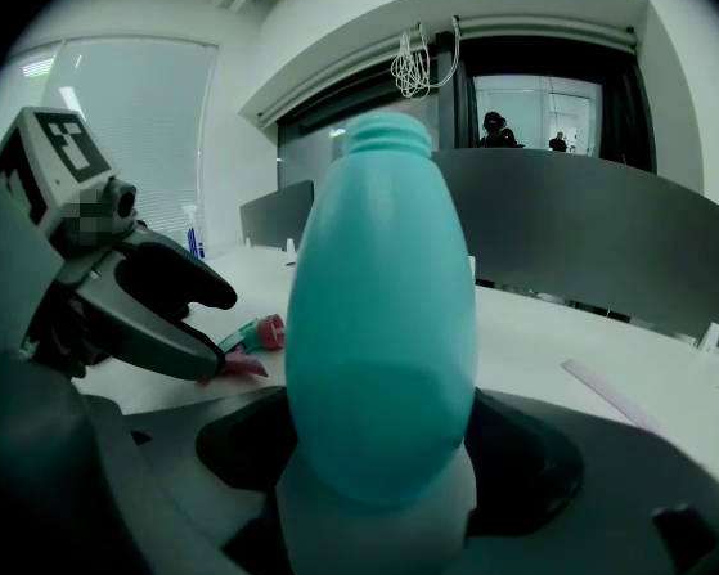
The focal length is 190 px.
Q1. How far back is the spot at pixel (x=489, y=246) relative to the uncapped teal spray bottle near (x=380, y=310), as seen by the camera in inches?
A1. 9.7

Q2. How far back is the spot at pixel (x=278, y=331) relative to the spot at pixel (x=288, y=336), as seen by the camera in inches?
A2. 4.7

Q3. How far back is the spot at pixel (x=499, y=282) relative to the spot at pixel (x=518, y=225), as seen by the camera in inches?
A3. 1.8

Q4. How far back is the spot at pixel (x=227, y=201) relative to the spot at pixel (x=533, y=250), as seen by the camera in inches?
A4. 38.6

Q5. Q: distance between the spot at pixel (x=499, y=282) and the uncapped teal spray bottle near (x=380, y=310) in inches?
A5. 13.8

